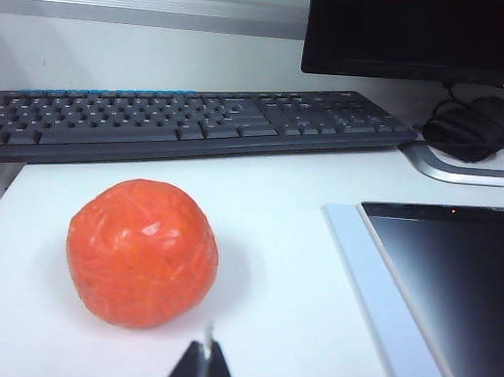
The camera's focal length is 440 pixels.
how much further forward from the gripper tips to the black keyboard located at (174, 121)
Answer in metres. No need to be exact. Approx. 0.32 m.
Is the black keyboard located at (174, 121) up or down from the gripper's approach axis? Down.
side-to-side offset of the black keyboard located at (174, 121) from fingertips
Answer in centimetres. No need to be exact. Left 7 cm.
